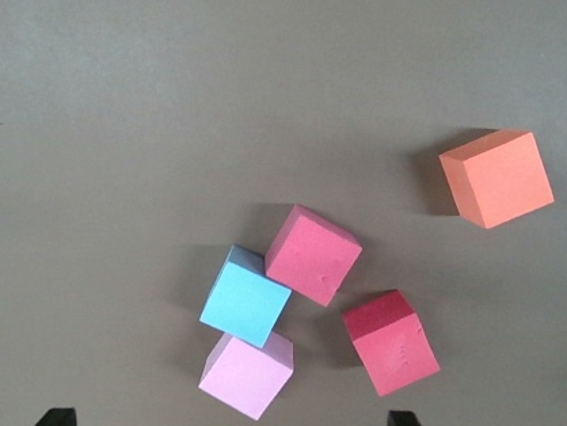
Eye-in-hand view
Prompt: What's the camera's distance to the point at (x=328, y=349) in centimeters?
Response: About 52.1cm.

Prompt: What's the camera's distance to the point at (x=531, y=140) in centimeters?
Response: About 42.7cm.

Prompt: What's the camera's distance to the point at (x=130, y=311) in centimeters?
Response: About 50.4cm.

